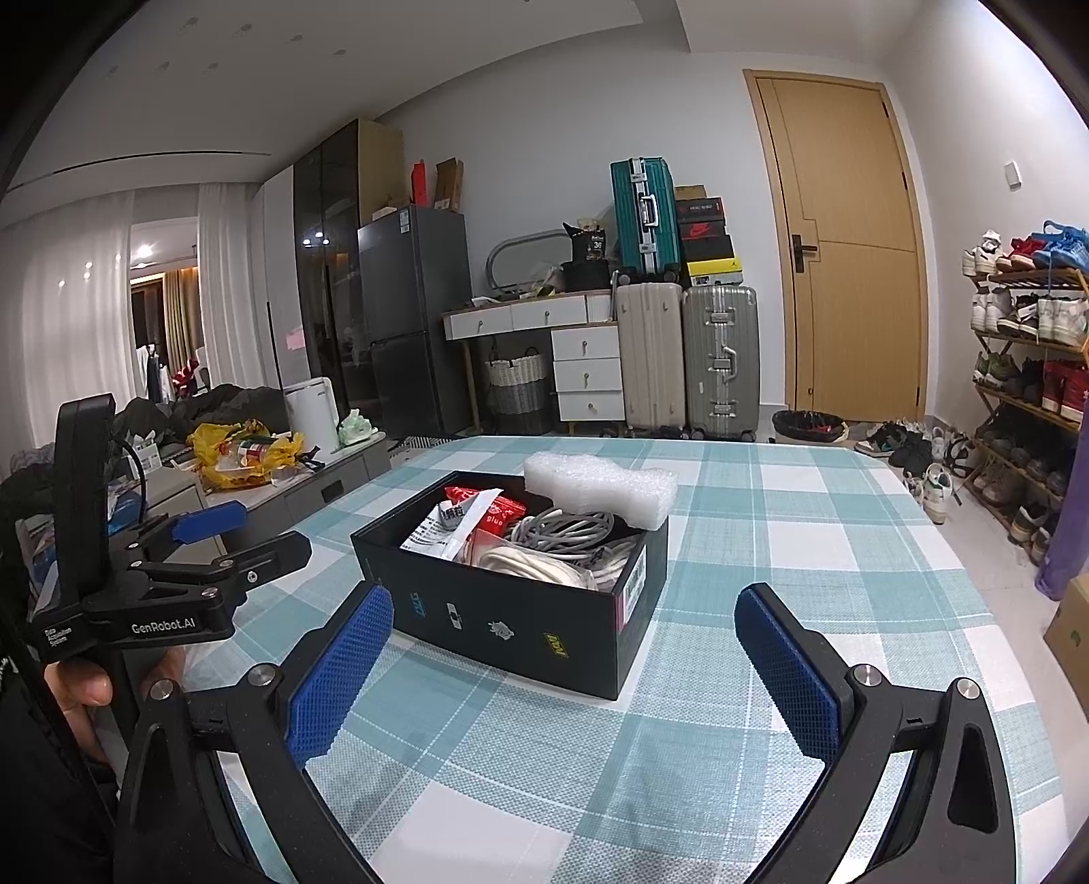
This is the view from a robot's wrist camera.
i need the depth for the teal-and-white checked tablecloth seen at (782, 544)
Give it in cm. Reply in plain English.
The camera is separated from the teal-and-white checked tablecloth seen at (782, 544) by 32cm.

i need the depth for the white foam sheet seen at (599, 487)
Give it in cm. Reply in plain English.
The camera is separated from the white foam sheet seen at (599, 487) by 23cm.

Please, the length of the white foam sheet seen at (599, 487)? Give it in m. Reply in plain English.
The length of the white foam sheet seen at (599, 487) is about 0.09m.

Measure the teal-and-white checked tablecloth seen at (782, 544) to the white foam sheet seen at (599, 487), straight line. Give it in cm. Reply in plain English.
Between the teal-and-white checked tablecloth seen at (782, 544) and the white foam sheet seen at (599, 487), the distance is 19cm.

